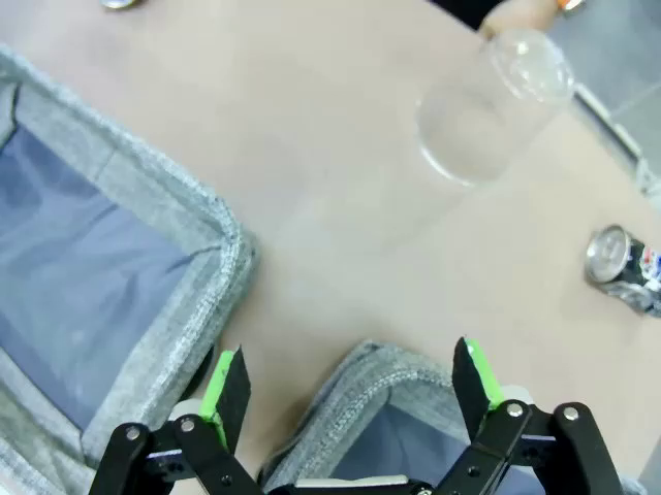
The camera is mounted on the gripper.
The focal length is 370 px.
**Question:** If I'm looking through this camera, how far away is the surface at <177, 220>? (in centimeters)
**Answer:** 23.4 cm

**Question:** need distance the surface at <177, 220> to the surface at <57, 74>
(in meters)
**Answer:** 0.200 m

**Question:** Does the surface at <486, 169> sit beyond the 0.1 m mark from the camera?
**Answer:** Yes

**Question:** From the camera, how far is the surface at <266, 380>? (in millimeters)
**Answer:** 240 mm

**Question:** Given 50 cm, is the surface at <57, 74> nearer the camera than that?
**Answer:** Yes

